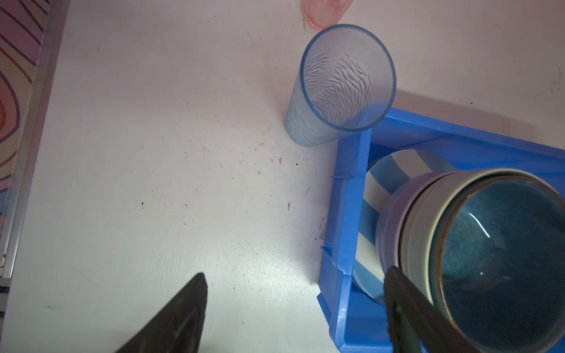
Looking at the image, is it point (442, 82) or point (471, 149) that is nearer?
point (471, 149)

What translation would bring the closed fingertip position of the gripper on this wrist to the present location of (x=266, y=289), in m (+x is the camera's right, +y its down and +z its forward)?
(-0.025, 0.106, 0.190)

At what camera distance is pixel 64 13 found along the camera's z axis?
0.256 meters

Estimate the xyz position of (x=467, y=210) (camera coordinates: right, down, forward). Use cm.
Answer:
(20.1, 3.8, 21.7)

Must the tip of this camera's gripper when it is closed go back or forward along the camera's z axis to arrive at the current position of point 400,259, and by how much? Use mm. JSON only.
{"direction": "forward", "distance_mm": 92}

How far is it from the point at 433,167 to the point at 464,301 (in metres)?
0.151

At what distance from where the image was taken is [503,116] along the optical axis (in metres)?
0.352

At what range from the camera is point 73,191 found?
252 millimetres

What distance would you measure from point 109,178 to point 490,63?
0.631 m

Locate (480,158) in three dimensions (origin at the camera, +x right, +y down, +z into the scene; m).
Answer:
(0.292, -0.020, 0.294)

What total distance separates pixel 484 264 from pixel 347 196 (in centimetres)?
17.3

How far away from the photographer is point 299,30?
301 mm

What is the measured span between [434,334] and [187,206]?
27.6cm

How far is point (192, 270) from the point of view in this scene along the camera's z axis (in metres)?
0.270

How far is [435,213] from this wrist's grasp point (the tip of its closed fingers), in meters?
0.145

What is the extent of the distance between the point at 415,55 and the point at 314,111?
0.968 ft

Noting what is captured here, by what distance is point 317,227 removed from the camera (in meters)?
0.297

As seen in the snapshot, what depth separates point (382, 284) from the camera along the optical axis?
0.258 m

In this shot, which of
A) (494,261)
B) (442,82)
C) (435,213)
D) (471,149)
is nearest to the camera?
(435,213)

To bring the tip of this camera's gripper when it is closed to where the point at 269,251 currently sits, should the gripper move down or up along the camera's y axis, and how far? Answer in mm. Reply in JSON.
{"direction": "down", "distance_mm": 56}

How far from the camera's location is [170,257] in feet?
0.875

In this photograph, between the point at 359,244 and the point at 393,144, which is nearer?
the point at 359,244

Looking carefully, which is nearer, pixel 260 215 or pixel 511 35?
pixel 260 215

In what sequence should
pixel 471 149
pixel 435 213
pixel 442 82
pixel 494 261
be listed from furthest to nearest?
pixel 442 82, pixel 471 149, pixel 494 261, pixel 435 213

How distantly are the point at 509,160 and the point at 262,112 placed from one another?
0.356 metres

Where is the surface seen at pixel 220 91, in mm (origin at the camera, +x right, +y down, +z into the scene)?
(-91, -109, 281)

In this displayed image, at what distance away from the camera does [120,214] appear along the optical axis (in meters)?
0.259
